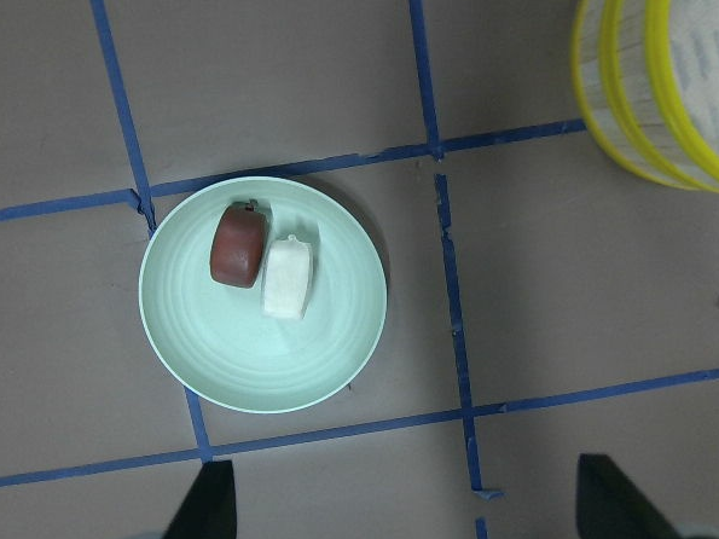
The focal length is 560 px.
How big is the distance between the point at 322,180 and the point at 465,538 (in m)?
0.366

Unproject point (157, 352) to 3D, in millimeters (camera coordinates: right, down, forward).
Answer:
(-164, 67, 454)

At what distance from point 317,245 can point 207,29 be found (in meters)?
0.187

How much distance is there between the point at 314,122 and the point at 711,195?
13.25 inches

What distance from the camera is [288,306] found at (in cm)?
42.6

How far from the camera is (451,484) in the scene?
525mm

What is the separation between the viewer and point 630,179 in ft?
1.530

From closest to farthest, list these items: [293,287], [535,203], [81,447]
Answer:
[293,287] → [535,203] → [81,447]

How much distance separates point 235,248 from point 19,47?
227mm

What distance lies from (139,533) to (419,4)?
0.528 m

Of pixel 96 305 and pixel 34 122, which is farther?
pixel 96 305

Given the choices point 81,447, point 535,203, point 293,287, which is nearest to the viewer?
point 293,287

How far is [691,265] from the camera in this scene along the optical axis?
0.483 meters

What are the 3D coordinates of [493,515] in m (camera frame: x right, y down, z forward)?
(0.128, 0.235, 0.533)

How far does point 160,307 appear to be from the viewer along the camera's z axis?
0.461 meters

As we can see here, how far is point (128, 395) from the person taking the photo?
1.624 ft

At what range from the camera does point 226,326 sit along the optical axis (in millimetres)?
479

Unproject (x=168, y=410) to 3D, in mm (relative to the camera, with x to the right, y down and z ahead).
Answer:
(-170, 126, 499)

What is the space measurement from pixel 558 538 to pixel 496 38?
1.513ft

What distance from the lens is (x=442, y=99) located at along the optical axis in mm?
448

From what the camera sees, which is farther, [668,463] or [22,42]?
[668,463]

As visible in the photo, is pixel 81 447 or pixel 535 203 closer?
pixel 535 203

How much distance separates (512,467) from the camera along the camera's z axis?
52.2cm
